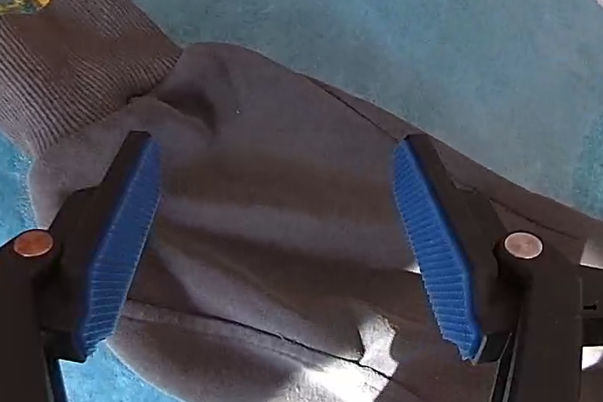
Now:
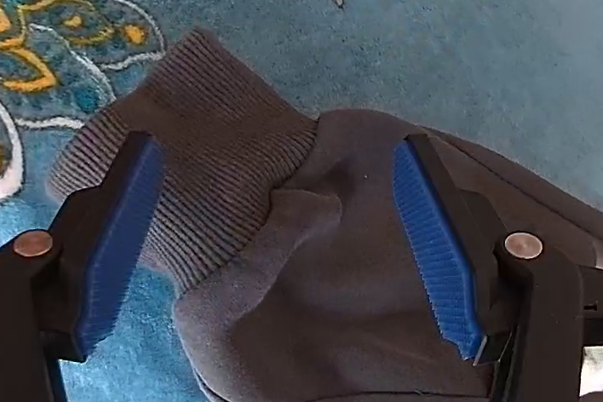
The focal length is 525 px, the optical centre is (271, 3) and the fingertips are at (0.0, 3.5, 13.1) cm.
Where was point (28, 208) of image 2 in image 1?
out of view
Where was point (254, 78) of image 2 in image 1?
[135, 10]
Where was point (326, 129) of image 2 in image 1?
[190, 55]
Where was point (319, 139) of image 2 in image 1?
[183, 62]
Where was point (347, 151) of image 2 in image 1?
[207, 76]
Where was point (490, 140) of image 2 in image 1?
[390, 75]
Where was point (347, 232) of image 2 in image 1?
[216, 156]
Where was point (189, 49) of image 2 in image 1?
out of view
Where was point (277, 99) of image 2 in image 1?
[152, 27]
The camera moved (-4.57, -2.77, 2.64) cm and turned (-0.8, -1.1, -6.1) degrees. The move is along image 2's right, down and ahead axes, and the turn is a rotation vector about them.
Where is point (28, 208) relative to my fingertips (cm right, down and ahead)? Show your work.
Match in image 1: out of view, so can't triangulate
Depth by eye ~ 15.4 cm
Right of the camera ~ -8.2 cm
Down from the camera ~ 6.9 cm
Offset = (right, down, depth) - fingertips = (-8.2, 6.9, 15.4) - (0.0, 3.5, 13.1) = (-8.2, 3.4, 2.3) cm
If I closed now, would that point be between the fingertips? no
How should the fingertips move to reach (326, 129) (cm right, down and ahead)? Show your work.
Match in image 1: (190, 55)
Lens distortion: small
Corrected for the turn = (190, 55) rotated by (0.8, 1.1, 6.1) degrees = (196, 39)
Parallax in x = 196 - 326 = -130 px
Pixels from centre = 196 - 271 = -75 px
Depth = (focal length * move right - pixels from centre * move ahead) / parallax = (525 * (-4.57) - (-75) * 2.64) / (-130) = (-2399.25 - (-198)) / (-130) = -2201.25 / (-130) = 16.9 cm
Right of the camera = (x - centre x) * depth / focal length = (326 - 271) * 16.9 / 525 = 1.8 cm
Down from the camera = (y - centre y) * depth / focal length = (129 - 3) * 16.9 / 525 = 4.1 cm
Offset = (right, down, depth) - fingertips = (1.8, 4.1, 16.9) - (0.0, 3.5, 13.1) = (1.8, 0.6, 3.8) cm
If I closed now, would that point be between the fingertips? no
